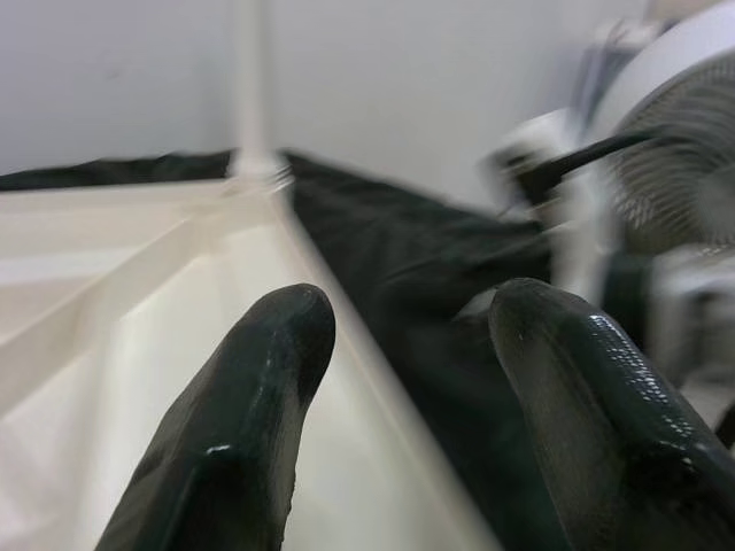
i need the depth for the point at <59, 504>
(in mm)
164 millimeters
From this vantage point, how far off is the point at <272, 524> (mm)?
64 millimeters
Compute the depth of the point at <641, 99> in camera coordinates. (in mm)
430 millimeters
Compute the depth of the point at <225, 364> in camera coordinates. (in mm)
66 millimeters
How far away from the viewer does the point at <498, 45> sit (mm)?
871 millimeters
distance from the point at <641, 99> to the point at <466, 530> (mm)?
428 millimeters
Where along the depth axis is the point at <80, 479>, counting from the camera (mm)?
174 millimeters
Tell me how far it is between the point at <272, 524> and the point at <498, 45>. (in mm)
967 millimeters
